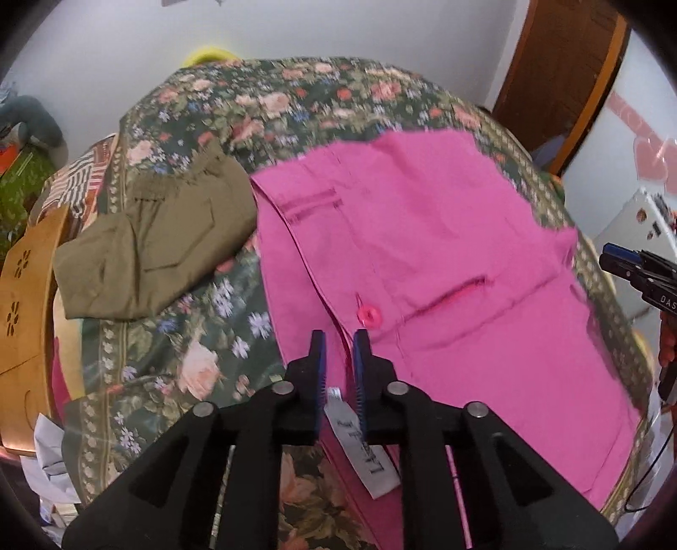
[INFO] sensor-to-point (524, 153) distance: 344 mm
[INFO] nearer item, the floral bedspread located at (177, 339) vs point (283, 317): point (283, 317)
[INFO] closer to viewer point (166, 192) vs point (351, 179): point (351, 179)
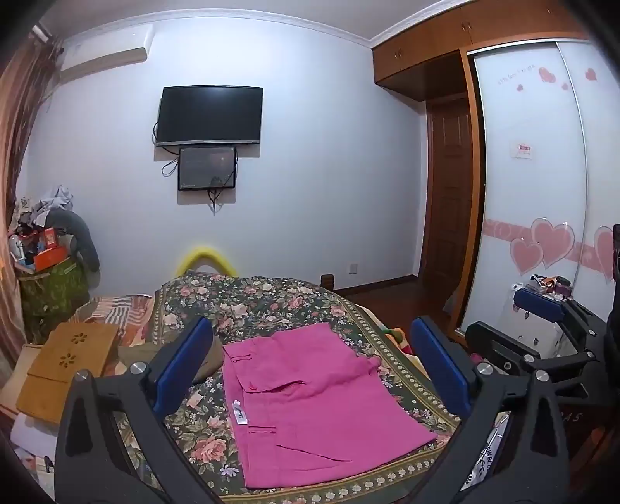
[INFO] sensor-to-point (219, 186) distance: 1439 mm
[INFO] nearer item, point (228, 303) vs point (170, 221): point (228, 303)
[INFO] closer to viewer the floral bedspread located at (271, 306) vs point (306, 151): the floral bedspread located at (271, 306)
